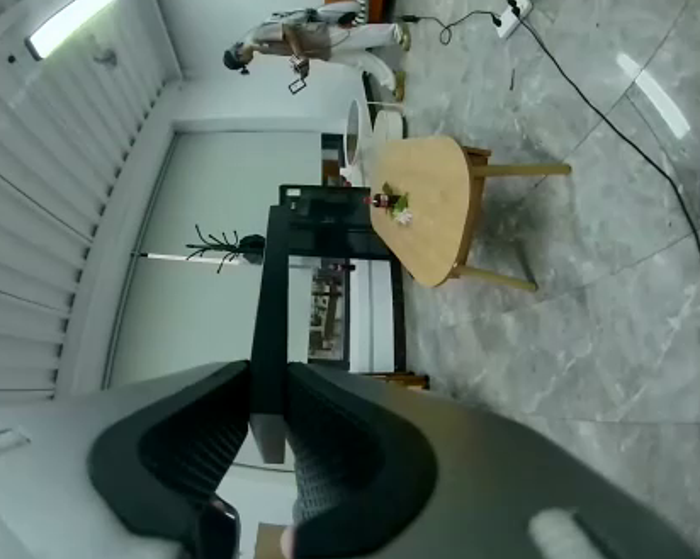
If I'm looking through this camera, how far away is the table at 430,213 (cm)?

roughly 90.0 centimetres

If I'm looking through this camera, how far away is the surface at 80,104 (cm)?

roughly 108.3 centimetres

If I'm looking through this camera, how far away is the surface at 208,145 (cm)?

roughly 250.8 centimetres

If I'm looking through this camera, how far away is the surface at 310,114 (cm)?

roughly 261.4 centimetres

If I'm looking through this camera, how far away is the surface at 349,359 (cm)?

roughly 236.0 centimetres

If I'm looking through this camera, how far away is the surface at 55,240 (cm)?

roughly 118.4 centimetres

